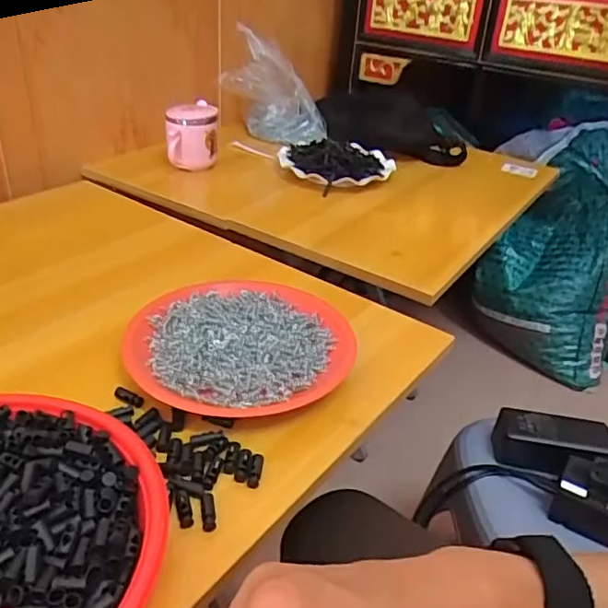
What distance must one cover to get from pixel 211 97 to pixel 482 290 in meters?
0.790

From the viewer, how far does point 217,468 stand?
40.1 centimetres

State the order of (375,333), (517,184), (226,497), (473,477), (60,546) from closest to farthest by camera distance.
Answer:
(60,546)
(226,497)
(375,333)
(473,477)
(517,184)

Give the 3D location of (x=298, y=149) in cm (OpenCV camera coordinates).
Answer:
(-1.0, -25.2, 94.3)

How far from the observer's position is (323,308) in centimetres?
54.6

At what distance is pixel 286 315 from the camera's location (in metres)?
0.546

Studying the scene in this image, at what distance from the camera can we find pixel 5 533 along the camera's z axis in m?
0.325

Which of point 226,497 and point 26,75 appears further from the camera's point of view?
point 26,75

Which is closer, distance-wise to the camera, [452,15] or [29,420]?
[29,420]

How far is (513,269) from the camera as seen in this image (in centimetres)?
134.9

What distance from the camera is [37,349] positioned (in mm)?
531

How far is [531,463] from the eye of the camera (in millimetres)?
686

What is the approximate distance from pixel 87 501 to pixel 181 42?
85.5 cm

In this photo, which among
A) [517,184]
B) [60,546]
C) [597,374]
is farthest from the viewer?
[597,374]

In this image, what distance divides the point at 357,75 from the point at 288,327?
1068mm

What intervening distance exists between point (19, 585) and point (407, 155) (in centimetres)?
90.2

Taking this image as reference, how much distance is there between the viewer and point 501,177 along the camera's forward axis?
3.372 ft

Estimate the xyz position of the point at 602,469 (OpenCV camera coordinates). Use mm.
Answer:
(327, 181, 630)

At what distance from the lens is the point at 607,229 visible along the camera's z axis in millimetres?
1297

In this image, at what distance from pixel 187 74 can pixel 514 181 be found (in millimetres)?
612

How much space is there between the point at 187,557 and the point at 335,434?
0.475 feet

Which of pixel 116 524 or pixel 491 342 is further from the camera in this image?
pixel 491 342

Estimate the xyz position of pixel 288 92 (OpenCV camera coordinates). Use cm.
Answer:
(-2.8, -39.4, 107.3)
